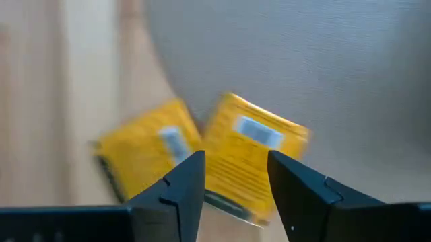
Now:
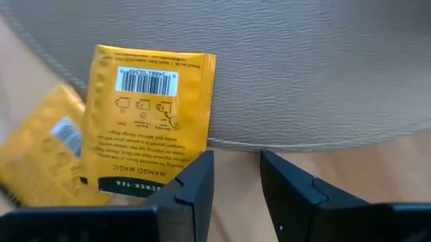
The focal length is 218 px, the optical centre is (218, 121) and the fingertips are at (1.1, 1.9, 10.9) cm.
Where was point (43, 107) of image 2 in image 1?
[160, 113]
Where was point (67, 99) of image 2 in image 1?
[179, 113]
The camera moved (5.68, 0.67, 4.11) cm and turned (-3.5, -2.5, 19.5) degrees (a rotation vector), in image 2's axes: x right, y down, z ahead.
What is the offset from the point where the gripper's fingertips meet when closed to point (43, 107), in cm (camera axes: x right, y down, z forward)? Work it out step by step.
Match in image 1: (160, 113)
Lens distortion: small
Corrected for the turn = (160, 113) rotated by (3.5, 2.5, -19.5) degrees = (168, 118)
Shift in x = 168 - 43 = 125 px
Pixels from centre = 168 - 218 = -50 px
Depth = (focal length × move right - pixels from centre × move ahead) / shift = (218 × 5.68 - (-50) × 4.11) / 125 = (1238.24 - (-205.5)) / 125 = 1443.74 / 125 = 11.5 cm
Right of the camera = (x - centre x) × depth / focal length = (43 - 218) × 11.5 / 218 = -9.2 cm
Down from the camera = (y - centre y) × depth / focal length = (107 - 121) × 11.5 / 218 = -0.7 cm
Offset = (right, down, depth) - fingertips = (-9.2, -0.7, 11.5) - (1.1, 1.9, 10.9) = (-10.3, -2.6, 0.6) cm
Would closing now pinch that exact spot? no
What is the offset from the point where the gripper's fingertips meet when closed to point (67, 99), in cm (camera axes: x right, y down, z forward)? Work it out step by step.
Match in image 1: (179, 113)
Lens distortion: small
Corrected for the turn = (179, 113) rotated by (3.5, 2.5, -19.5) degrees = (186, 112)
Shift in x = 186 - 67 = 119 px
Pixels from centre = 186 - 218 = -32 px
Depth = (focal length × move right - pixels from centre × move ahead) / shift = (218 × 5.68 - (-32) × 4.11) / 119 = (1238.24 - (-131.52)) / 119 = 1369.76 / 119 = 11.5 cm
Right of the camera = (x - centre x) × depth / focal length = (67 - 218) × 11.5 / 218 = -8.0 cm
Down from the camera = (y - centre y) × depth / focal length = (99 - 121) × 11.5 / 218 = -1.2 cm
Offset = (right, down, depth) - fingertips = (-8.0, -1.2, 11.5) - (1.1, 1.9, 10.9) = (-9.1, -3.1, 0.6) cm
Would closing now pinch that exact spot? no
